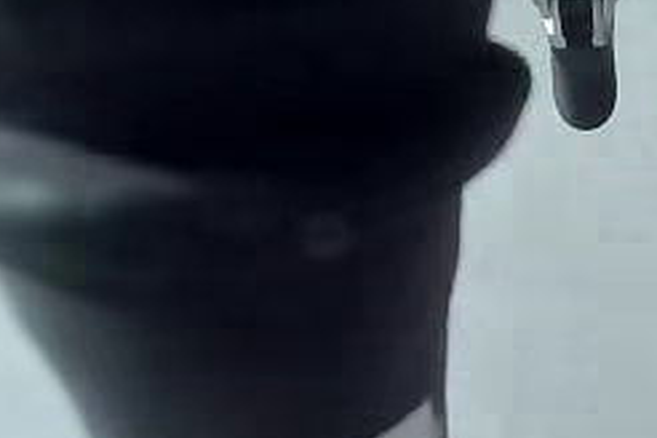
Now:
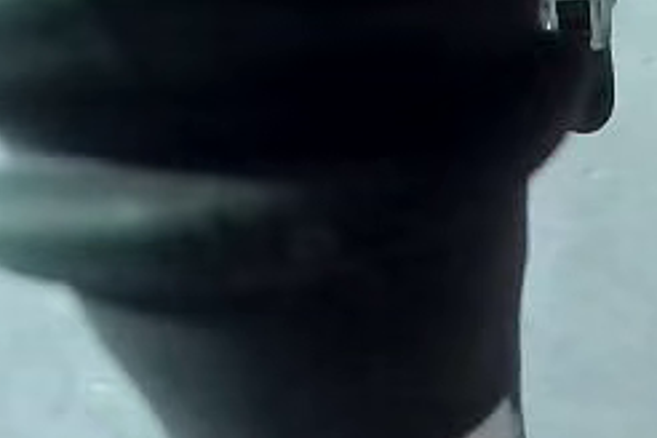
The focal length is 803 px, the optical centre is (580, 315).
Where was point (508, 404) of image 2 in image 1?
on the gripper
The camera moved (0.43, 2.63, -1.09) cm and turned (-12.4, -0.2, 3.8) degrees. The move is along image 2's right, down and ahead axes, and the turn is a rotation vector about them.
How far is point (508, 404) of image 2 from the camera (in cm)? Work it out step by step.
Same point in image 1: it moves with the camera, so can't triangulate
Depth by eye ≈ 7.4 cm
